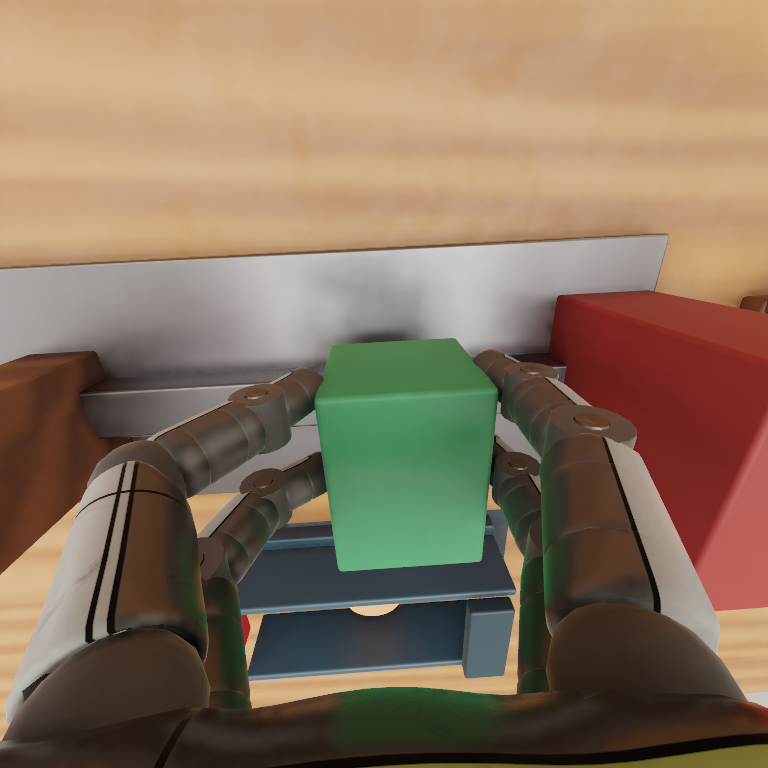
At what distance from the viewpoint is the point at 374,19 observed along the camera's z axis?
0.515ft

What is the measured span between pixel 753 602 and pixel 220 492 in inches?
11.07

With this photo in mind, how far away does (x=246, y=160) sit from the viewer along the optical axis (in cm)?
17.7

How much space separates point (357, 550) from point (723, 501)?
12.4 cm

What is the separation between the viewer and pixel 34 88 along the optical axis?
0.530ft

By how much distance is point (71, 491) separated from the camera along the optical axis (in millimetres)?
177

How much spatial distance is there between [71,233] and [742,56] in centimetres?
36.0

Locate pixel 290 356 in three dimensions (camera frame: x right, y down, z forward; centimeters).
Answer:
(-5.7, -1.7, 20.5)

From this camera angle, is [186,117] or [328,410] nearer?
[328,410]

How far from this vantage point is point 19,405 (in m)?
0.154

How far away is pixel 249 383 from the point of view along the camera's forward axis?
0.187 m

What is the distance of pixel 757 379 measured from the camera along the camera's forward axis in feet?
0.313

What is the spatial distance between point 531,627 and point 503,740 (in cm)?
5.9

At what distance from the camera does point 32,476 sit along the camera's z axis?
0.519 ft

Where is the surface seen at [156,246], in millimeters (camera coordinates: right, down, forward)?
(-128, -78, 191)

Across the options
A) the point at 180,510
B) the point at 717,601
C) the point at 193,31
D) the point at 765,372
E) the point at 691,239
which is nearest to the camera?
the point at 180,510

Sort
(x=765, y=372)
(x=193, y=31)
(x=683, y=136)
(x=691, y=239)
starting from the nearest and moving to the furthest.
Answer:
(x=765, y=372) → (x=193, y=31) → (x=683, y=136) → (x=691, y=239)

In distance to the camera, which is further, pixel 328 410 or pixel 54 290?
pixel 54 290

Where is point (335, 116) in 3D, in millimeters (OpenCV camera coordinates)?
(-24, -135, 171)

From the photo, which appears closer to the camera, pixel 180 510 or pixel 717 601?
pixel 180 510

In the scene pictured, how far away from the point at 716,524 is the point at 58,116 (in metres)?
0.326

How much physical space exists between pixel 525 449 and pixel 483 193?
0.167m

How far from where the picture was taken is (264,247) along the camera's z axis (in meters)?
0.194
